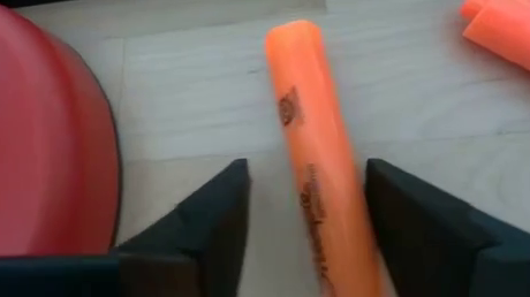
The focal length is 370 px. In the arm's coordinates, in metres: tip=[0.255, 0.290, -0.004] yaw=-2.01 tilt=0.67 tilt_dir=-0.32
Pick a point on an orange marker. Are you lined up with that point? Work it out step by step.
Orange marker: at (315, 174)
Where the gripper would land if lowered straight down: (303, 172)
Gap right in the image ≈ 0.003 m
Gap up in the image ≈ -0.003 m
Image right, in the arm's axes = (cos(yaw), sin(yaw)) = (cos(-2.01), sin(-2.01)) = (-0.425, -0.905)
Image up, in the arm's axes = (-sin(yaw), cos(yaw)) = (0.905, -0.425)
Move = gap right · image right + gap up · image up = 0.003 · (-0.425, -0.905) + (-0.003) · (0.905, -0.425) = (-0.004, -0.001) m
Goal = tip + move = (0.255, 0.290) + (-0.004, -0.001) = (0.251, 0.289) m
Length of the move = √((-0.004)² + (-0.001)²) = 0.004 m
Lined up (within 0.02 m)? 0.004 < 0.02, so yes
